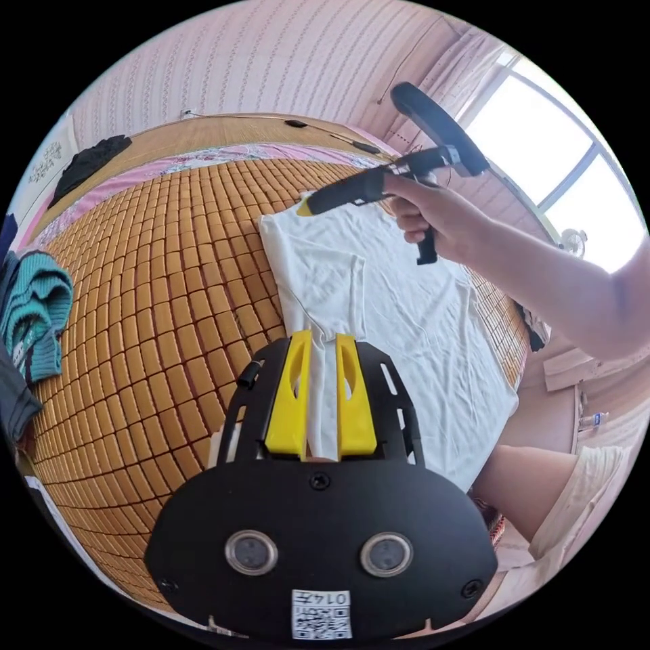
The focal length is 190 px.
The real-world distance between the spot at pixel (203, 391) and the spot at pixel (313, 317) is approximately 14 cm.
Between the spot at pixel (363, 313) and the spot at pixel (203, 391), the one that lies farther from the camera is the spot at pixel (363, 313).
Of the spot at pixel (286, 194) and the spot at pixel (313, 317), the camera is farther from the spot at pixel (286, 194).
The distance separating the spot at pixel (363, 313) and the spot at pixel (198, 460) is roughly 25 cm.
The Euclidean distance from the spot at pixel (437, 375) to the spot at pixel (194, 265) measures 36 cm.
As far as I can tell, the spot at pixel (198, 460) is 12 cm from the camera.
